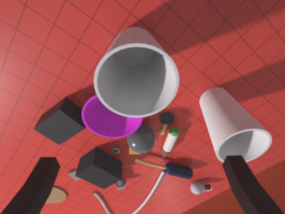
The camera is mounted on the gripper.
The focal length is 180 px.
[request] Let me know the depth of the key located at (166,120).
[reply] about 33.6 cm
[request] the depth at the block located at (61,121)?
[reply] about 28.4 cm
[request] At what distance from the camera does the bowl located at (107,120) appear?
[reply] about 32.1 cm
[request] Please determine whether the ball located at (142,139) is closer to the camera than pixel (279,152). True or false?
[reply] true
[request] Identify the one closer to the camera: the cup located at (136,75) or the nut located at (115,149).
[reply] the cup
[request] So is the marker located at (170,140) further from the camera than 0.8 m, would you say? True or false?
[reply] false
